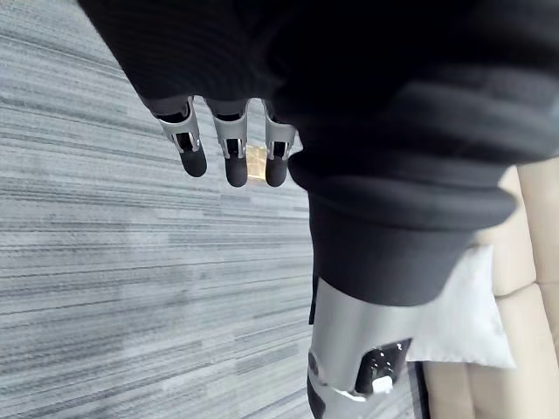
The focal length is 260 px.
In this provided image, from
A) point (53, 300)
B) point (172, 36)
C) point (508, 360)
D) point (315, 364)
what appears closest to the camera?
point (172, 36)

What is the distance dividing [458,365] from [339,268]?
1.33 meters

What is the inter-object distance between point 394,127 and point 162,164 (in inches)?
25.34

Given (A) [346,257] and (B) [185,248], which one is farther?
(B) [185,248]

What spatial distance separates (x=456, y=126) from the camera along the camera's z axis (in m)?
0.05

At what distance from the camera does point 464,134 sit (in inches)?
1.92

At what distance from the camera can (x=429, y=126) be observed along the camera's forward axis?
49 millimetres

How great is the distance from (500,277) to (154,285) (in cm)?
107.0

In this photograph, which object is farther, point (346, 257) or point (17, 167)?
point (17, 167)

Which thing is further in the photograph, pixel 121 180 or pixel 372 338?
pixel 121 180

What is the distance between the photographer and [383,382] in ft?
0.26

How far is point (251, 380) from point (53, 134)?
0.68 metres

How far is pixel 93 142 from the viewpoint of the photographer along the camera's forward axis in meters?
0.54

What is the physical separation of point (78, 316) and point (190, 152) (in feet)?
1.65

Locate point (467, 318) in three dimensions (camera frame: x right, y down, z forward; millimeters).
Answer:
(624, 344, 906)

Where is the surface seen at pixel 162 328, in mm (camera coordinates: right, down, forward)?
(-256, 231, 554)

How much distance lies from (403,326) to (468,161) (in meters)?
0.04

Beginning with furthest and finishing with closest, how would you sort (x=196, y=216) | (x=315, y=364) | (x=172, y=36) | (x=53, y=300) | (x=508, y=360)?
(x=508, y=360)
(x=196, y=216)
(x=53, y=300)
(x=315, y=364)
(x=172, y=36)

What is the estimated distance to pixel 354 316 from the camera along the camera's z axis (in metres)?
0.07

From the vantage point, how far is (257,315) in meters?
0.70

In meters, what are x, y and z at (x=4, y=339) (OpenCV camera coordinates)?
(-0.449, 0.194, 0.416)

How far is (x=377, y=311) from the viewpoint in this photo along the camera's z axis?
6.9 cm

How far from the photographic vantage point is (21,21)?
49.1 centimetres
